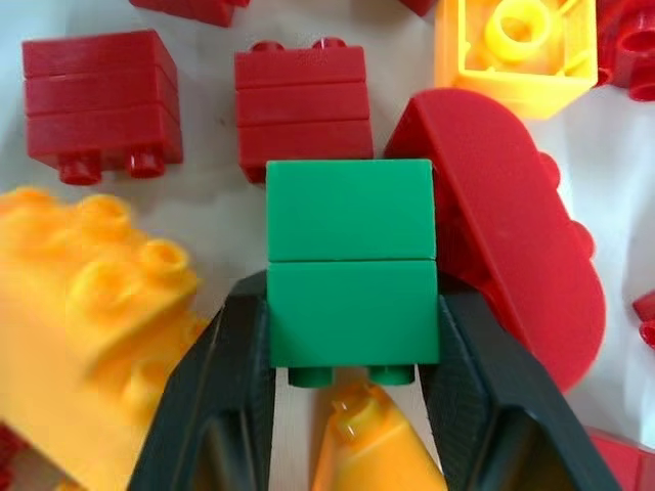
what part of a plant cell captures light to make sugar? the chloroplast
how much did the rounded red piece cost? i can't tell its price from a photo.
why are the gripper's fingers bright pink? they aren't pink, the gripper's fingers are black.
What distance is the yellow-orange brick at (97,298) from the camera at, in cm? 7.5 cm
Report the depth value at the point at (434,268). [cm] 7.6 cm
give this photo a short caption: gripper among colorful toy bricks
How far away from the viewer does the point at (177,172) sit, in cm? 11.0 cm
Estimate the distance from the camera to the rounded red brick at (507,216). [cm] 8.3 cm
